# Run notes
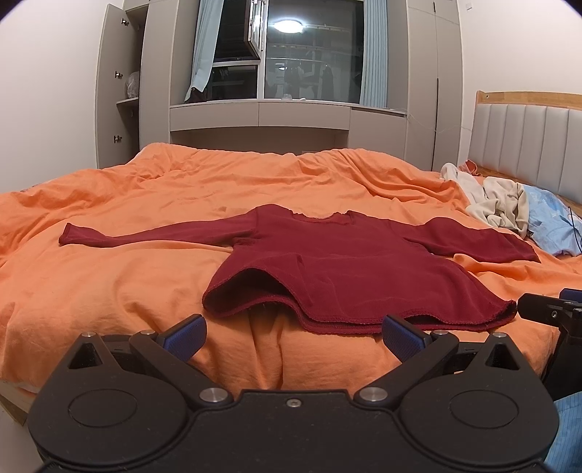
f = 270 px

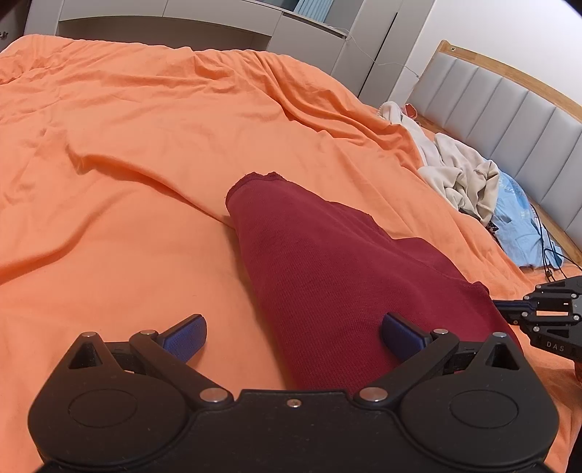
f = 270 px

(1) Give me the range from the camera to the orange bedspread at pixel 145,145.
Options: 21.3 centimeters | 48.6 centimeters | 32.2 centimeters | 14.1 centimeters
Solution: 32.2 centimeters
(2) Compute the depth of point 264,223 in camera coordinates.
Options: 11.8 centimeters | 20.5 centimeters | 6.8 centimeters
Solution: 20.5 centimeters
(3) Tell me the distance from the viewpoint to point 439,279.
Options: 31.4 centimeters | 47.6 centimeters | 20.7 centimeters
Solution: 20.7 centimeters
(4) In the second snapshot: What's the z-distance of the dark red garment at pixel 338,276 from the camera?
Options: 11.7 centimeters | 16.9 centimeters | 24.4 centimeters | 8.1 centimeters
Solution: 16.9 centimeters
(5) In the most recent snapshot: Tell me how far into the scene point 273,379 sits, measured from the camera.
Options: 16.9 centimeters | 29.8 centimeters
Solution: 16.9 centimeters
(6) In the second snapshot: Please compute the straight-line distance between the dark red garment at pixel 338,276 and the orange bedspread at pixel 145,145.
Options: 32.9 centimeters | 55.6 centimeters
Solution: 32.9 centimeters
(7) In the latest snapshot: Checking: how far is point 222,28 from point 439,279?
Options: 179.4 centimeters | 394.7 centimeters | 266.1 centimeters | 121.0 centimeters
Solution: 179.4 centimeters
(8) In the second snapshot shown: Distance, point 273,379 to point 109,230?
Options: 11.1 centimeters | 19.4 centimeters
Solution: 19.4 centimeters
